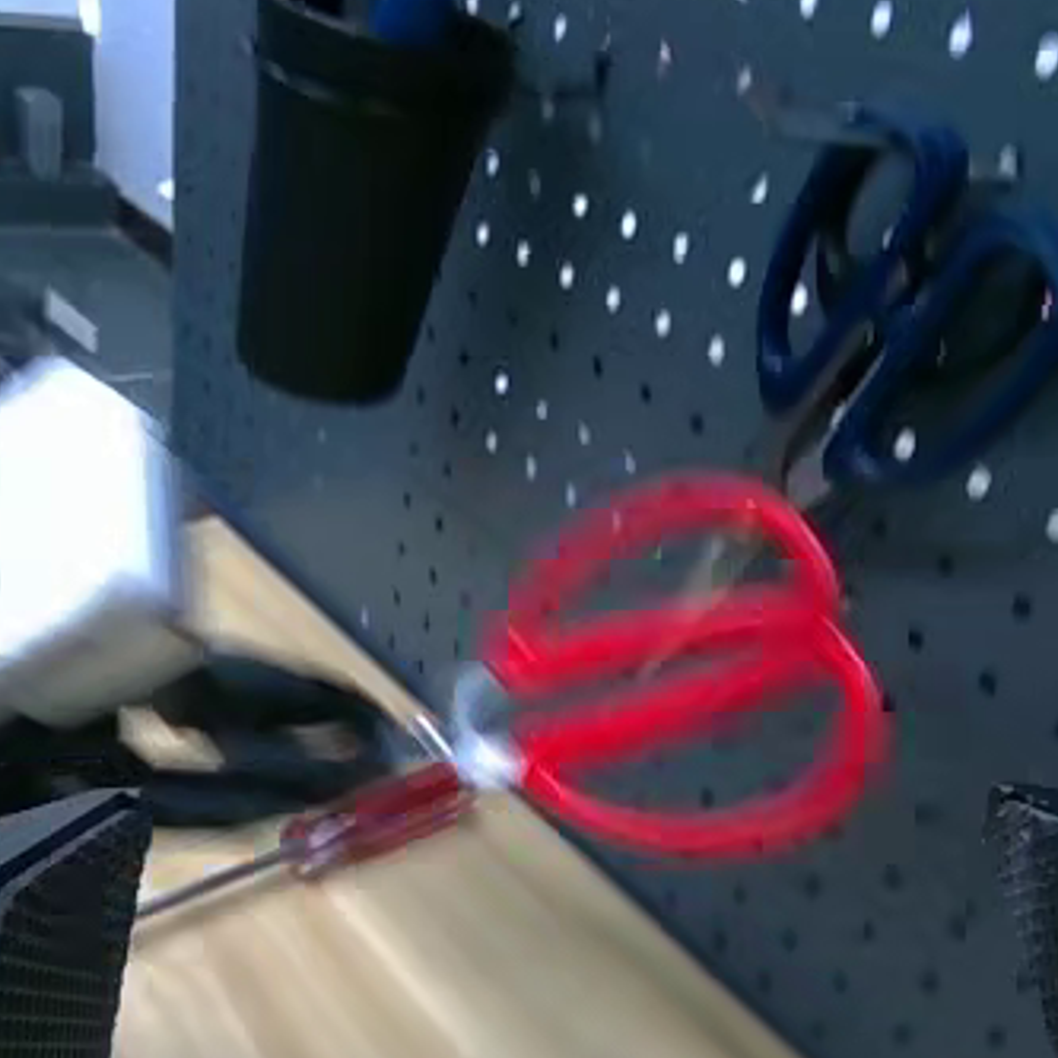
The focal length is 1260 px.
Give an estimate of the overall length of the black cup at 370,131. Reply in plain English.
Somewhere around 105mm.

Ignore everything else; how wide is the black cup at 370,131? Reply in plain English.
Approximately 63mm.

